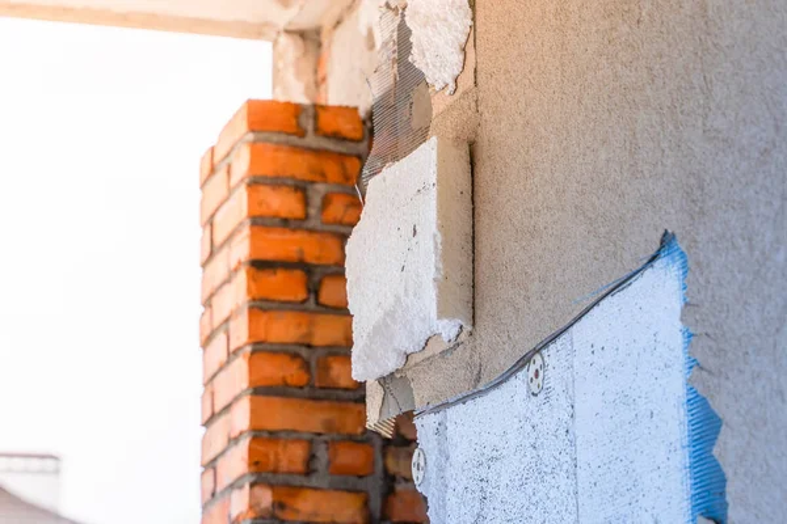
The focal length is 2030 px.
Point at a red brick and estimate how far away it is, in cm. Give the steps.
Location: (297, 415)
Opposite edges: (231, 413), (365, 418)
Span in pixels = √((365 − 231)² + (418 − 413)²) = 134 px
Real span ≈ 23.5 cm
Distance from the camera = focal length × real span / span in pixels = 2030 × 23.5 / 134 = 356.0 cm
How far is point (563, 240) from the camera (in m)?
2.51
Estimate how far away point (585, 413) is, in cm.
241.6
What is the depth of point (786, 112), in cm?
214.2
